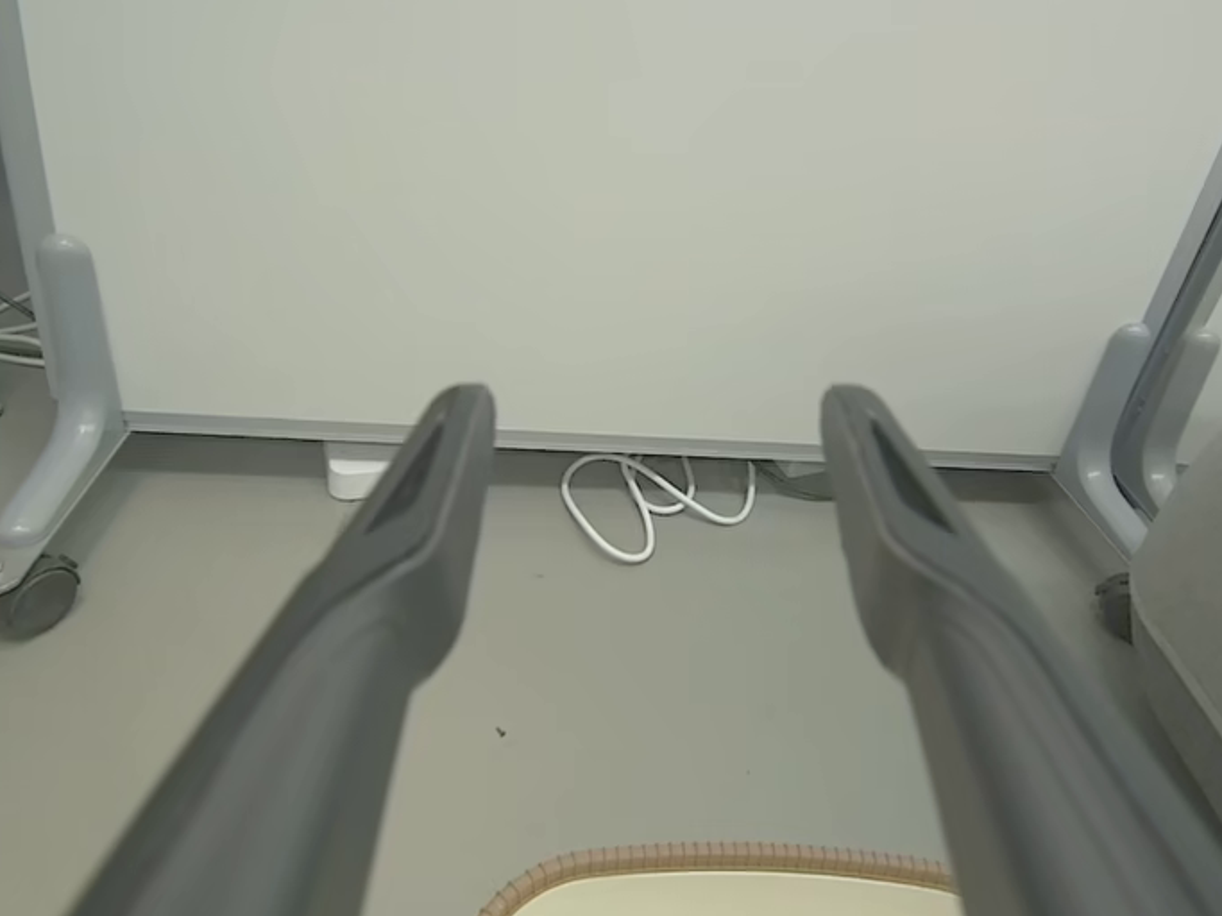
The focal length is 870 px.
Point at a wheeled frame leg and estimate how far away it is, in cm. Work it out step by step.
Location: (16, 578)
Edges: (13, 634), (96, 280)
Size in pixels = sqrt((96 - 13)**2 + (634 - 280)**2) = 364 px
True size ~ 27.9 cm
Depth = focal length * true size / size in pixels = 870 * 27.9 / 364 = 66.7 cm
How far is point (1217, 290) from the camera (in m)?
0.834
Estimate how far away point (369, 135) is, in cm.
67.0
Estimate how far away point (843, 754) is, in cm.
65.8
